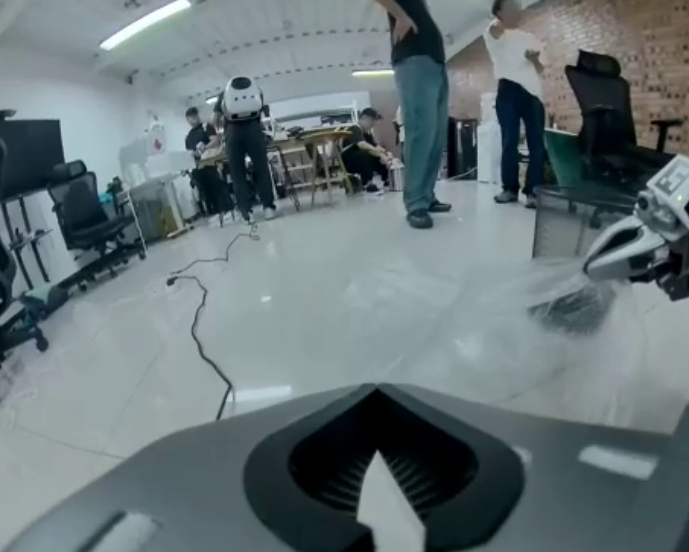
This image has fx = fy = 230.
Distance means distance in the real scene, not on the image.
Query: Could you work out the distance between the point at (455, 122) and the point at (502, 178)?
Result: 9.3 ft
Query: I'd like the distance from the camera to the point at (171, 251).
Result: 6.2 ft
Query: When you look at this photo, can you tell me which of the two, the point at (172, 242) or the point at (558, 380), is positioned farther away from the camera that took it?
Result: the point at (172, 242)
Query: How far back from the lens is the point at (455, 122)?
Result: 11.0 ft
